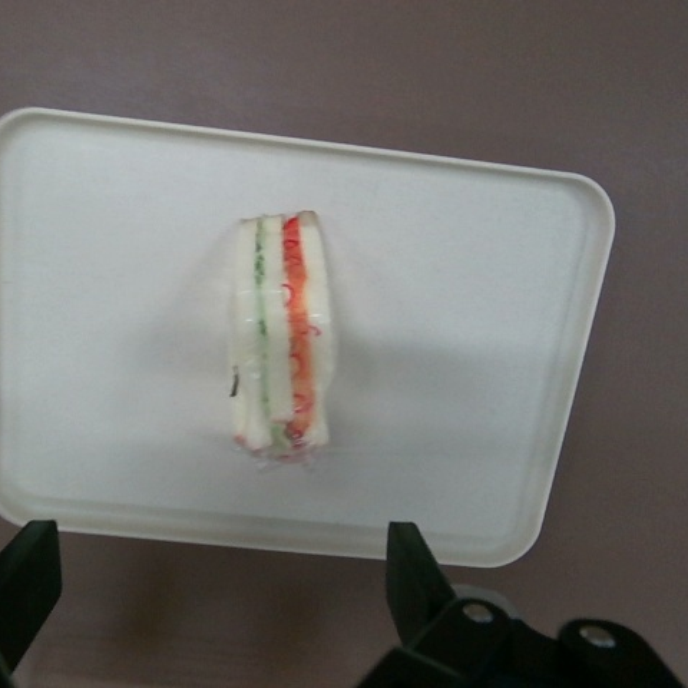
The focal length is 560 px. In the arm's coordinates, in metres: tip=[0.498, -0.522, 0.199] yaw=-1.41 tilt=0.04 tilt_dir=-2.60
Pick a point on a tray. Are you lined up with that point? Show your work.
Tray: pixel (467, 265)
Where the gripper would land: (239, 404)
Offset right in the picture ≈ 0.141 m
Offset up in the picture ≈ 0.064 m
Picture right, in the arm's axes = (cos(yaw), sin(yaw)) = (cos(-1.41), sin(-1.41)) = (0.160, -0.987)
Picture up, in the arm's axes = (-sin(yaw), cos(yaw)) = (0.987, 0.160)
Move = offset right × picture right + offset up × picture up = 0.141 × (0.160, -0.987) + 0.064 × (0.987, 0.160) = (0.086, -0.129) m
Target = tip + move = (0.498, -0.522) + (0.086, -0.129) = (0.584, -0.651) m
Length of the move = √(0.086² + (-0.129)²) = 0.155 m
Lined up (within 0.02 m)? 0.155 ≥ 0.02, so no
